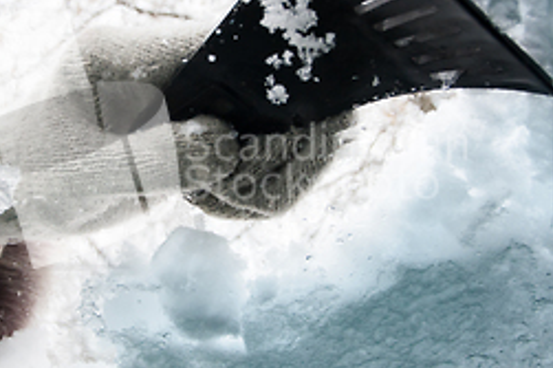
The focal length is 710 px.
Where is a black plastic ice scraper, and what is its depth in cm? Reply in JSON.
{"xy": [342, 25], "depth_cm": 25.2}
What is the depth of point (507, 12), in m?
0.258
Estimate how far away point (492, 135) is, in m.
0.292
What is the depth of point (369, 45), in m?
0.254
